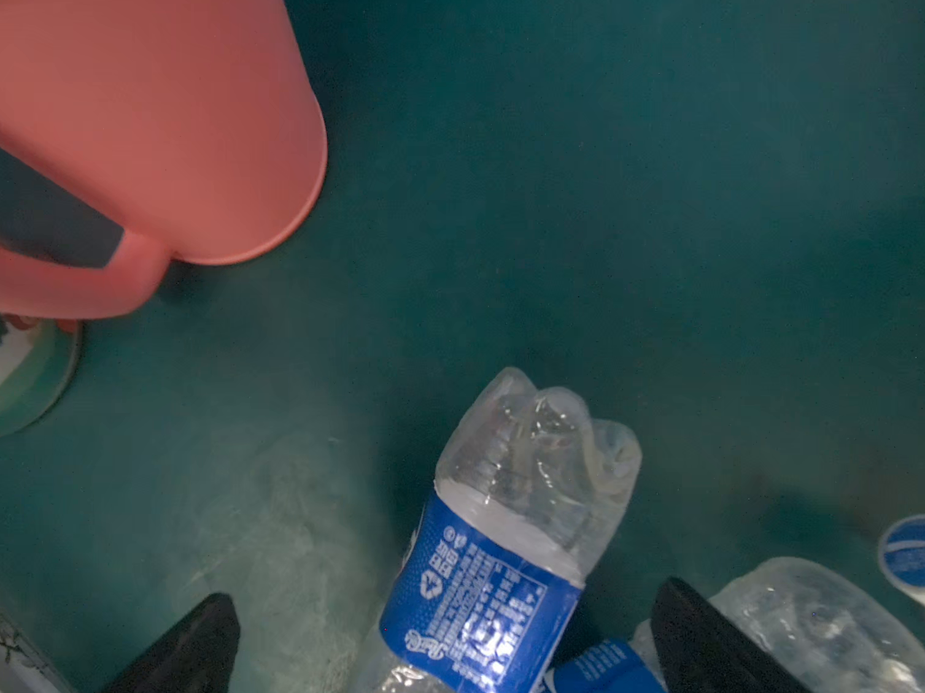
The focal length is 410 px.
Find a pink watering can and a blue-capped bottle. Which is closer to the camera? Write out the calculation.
Pink watering can: pixel (129, 75), depth ~ 8.3 cm
Blue-capped bottle: pixel (423, 655), depth ~ 11.6 cm
Compare the depths: 8.3 < 11.6
Answer: pink watering can
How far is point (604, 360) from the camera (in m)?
0.178
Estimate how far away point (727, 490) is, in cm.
17.6
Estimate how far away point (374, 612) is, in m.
0.165
